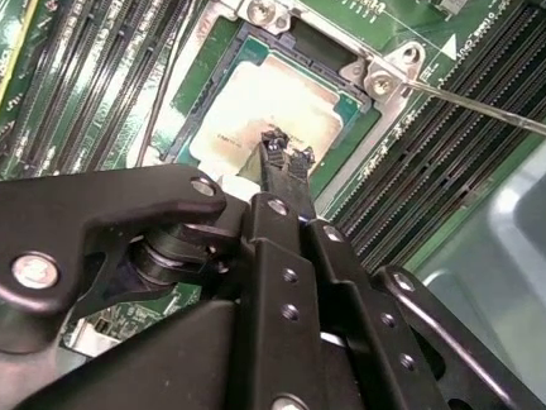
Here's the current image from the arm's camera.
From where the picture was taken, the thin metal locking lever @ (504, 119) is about 127 millimeters away.
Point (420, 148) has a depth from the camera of 186 millimeters.
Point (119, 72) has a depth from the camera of 161 millimeters.
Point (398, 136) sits 184 millimeters from the camera.
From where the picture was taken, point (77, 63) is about 158 millimeters away.
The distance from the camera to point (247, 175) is 166 millimeters.
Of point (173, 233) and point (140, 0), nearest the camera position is point (173, 233).
